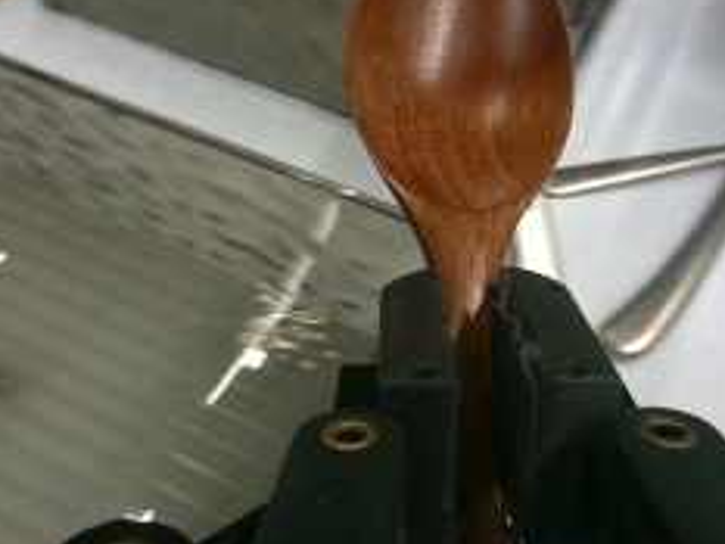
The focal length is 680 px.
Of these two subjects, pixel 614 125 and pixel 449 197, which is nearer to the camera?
pixel 449 197

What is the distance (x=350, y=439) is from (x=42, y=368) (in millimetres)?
207

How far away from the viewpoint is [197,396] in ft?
0.773

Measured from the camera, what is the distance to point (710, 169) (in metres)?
0.283

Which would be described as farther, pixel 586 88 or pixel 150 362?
pixel 586 88

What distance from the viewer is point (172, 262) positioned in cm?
26.4

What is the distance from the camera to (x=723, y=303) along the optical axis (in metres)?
0.250

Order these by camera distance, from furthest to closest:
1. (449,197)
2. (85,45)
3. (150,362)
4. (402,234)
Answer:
(85,45) > (150,362) > (402,234) > (449,197)

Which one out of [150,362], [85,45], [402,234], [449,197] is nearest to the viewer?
[449,197]

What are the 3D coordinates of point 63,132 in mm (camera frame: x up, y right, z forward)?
(47, -100, 236)

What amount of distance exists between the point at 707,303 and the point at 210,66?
0.781 feet

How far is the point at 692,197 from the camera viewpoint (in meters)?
0.277

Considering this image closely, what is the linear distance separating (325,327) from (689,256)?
0.144m

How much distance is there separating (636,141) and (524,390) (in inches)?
9.87

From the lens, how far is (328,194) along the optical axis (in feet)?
0.623

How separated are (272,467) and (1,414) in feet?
0.311

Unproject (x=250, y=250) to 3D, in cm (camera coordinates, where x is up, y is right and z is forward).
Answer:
(0.7, -3.9, 24.3)

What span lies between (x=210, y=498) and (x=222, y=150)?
0.361 feet

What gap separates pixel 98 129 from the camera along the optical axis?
224 millimetres

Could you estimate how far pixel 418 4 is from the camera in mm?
110

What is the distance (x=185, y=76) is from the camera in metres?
0.318

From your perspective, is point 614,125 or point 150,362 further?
point 614,125

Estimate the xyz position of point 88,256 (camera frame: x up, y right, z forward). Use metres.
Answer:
(0.006, -0.105, 0.267)
